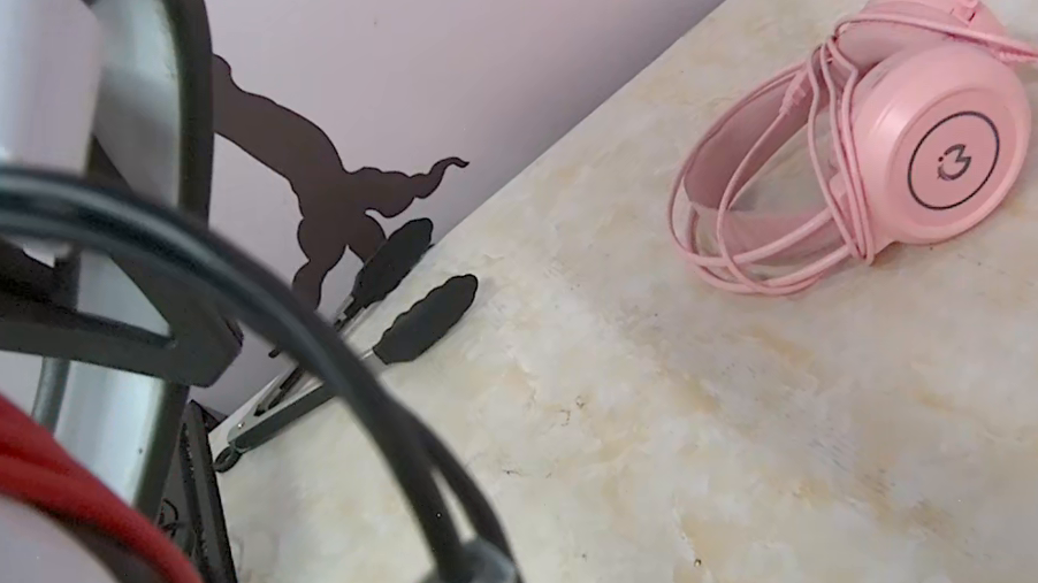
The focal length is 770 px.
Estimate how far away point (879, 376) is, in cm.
40.3
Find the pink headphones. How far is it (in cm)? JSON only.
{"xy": [909, 102], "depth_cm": 38.7}
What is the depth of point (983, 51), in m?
0.397
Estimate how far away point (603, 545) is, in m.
0.409
